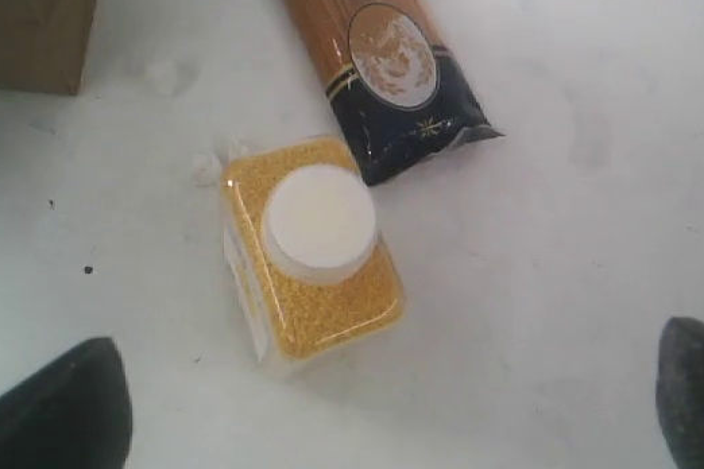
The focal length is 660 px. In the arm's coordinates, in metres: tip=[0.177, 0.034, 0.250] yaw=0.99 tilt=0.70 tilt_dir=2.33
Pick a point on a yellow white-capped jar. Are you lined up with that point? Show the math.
Yellow white-capped jar: pixel (312, 262)
Going straight down, the gripper lands at: (282, 411)
Error right in the picture ≈ -0.004 m
Error up in the picture ≈ 0.045 m
Picture right, in the arm's axes = (cos(yaw), sin(yaw)) = (cos(0.99), sin(0.99)) = (0.549, 0.836)
Picture up, in the arm's axes = (-sin(yaw), cos(yaw)) = (-0.836, 0.549)
Move = error right * picture right + error up * picture up = -0.004 * (0.549, 0.836) + 0.045 * (-0.836, 0.549) = (-0.040, 0.021) m
New position = tip + move = (0.177, 0.034) + (-0.040, 0.021) = (0.137, 0.055) m
Distance to move = sqrt((-0.040)^2 + 0.021^2) = 0.045 m
Lined up (within 0.02 m)? 0.045 >= 0.02, so no
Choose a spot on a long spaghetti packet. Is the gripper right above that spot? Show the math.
Long spaghetti packet: pixel (355, 31)
Going straight down, the gripper lands at: (282, 411)
Error right in the picture ≈ 0.030 m
Error up in the picture ≈ 0.222 m
Picture right, in the arm's axes = (cos(yaw), sin(yaw)) = (cos(0.99), sin(0.99)) = (0.549, 0.836)
Picture up, in the arm's axes = (-sin(yaw), cos(yaw)) = (-0.836, 0.549)
Move = error right * picture right + error up * picture up = 0.030 * (0.549, 0.836) + 0.222 * (-0.836, 0.549) = (-0.169, 0.147) m
New position = tip + move = (0.177, 0.034) + (-0.169, 0.147) = (0.008, 0.181) m
Distance to move = sqrt((-0.169)^2 + 0.147^2) = 0.224 m
Lined up (within 0.02 m)? 0.224 >= 0.02, so no
